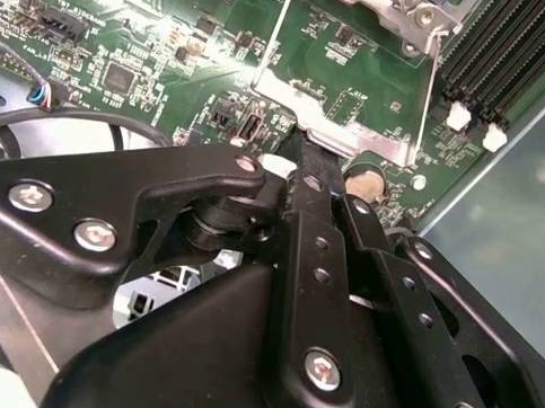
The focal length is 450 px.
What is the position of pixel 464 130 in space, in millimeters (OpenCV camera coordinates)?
(88, -34, 201)

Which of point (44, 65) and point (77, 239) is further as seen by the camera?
point (44, 65)

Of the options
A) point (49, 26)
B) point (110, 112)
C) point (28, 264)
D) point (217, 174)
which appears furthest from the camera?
point (110, 112)

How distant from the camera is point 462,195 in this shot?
215 millimetres

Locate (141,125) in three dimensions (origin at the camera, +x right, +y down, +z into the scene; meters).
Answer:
(-0.057, -0.034, 0.193)

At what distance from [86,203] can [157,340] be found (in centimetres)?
2.7

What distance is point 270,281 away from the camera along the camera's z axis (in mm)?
85

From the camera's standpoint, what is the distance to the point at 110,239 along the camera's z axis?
7.1cm

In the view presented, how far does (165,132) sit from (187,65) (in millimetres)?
35

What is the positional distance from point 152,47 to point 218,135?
0.048 meters

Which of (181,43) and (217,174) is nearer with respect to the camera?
(217,174)

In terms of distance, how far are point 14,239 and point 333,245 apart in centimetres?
5.9

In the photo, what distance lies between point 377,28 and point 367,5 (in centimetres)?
1.2

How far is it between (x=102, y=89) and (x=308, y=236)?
0.141 m

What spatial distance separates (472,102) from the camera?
0.179 meters

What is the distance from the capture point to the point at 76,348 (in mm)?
64

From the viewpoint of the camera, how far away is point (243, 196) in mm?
111

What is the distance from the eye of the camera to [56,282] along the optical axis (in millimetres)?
66

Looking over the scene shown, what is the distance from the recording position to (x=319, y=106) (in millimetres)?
193

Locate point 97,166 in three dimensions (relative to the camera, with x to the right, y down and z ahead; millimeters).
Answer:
(-33, -7, 85)

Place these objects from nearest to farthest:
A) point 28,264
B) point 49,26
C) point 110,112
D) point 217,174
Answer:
point 28,264, point 217,174, point 49,26, point 110,112

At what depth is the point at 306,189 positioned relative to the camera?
11.9cm

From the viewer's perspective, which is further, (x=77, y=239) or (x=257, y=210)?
(x=257, y=210)
